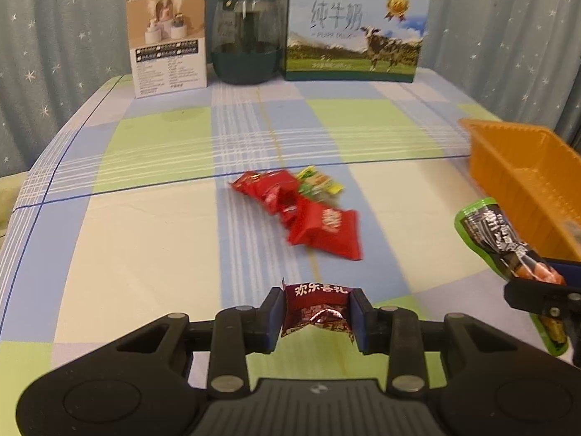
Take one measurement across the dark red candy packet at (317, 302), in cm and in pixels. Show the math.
Actual span ≈ 2.1 cm
Edges: (317, 282), (317, 325)
Span in the image = 325 − 282 = 43 px
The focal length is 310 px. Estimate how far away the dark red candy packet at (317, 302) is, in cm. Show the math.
Depth = focal length × actual span / span in the image = 310 × 2.1 / 43 = 15.1 cm
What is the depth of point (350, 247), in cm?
25.4
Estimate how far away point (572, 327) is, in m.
0.11
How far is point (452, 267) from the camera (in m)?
0.26
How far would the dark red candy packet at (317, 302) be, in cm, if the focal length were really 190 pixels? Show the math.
Depth = focal length × actual span / span in the image = 190 × 2.1 / 43 = 9.3 cm
